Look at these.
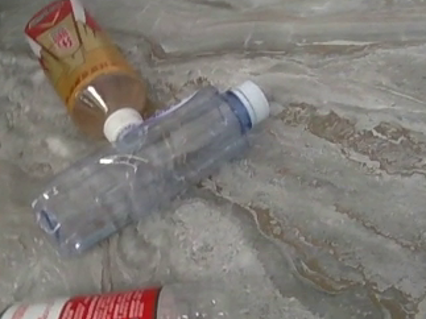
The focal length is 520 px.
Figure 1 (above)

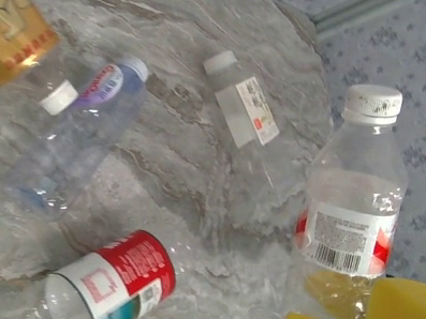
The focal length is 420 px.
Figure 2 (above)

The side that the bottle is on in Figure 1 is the left.
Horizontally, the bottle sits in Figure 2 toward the right.
